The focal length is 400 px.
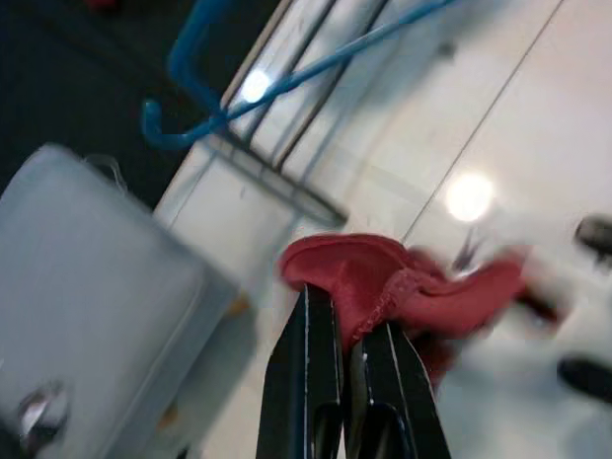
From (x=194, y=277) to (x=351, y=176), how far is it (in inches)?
18.03

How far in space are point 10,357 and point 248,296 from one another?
48.7cm

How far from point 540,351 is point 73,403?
2.740 feet

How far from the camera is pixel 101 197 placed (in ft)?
2.61

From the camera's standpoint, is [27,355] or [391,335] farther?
[27,355]

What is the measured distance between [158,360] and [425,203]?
2.017 feet

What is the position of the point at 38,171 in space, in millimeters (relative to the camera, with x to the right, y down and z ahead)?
(-577, -125, 855)

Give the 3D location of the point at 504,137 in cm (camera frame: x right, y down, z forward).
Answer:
(41.8, -19.4, 84.0)

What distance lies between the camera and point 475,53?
2.946 feet

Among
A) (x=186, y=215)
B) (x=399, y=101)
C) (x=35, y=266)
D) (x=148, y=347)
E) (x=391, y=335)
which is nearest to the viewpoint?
(x=391, y=335)

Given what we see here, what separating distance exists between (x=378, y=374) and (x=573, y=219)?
0.84 metres

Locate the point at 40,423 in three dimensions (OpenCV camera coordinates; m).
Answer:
(-0.449, 0.330, 0.675)

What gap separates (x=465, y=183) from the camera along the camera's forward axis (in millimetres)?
854

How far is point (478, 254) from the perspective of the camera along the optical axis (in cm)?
81.9

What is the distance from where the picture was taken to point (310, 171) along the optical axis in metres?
1.00

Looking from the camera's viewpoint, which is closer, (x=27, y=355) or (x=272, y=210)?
(x=27, y=355)

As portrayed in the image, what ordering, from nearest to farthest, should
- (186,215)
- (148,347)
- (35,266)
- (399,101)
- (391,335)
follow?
(391,335) → (148,347) → (35,266) → (399,101) → (186,215)

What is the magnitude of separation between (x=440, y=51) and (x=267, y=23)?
1.666 ft

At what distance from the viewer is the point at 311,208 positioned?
0.97 m

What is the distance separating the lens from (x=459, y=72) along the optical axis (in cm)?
90.5

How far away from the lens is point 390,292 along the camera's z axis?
0.09m

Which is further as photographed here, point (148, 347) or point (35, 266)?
point (35, 266)

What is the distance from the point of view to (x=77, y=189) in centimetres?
81.2
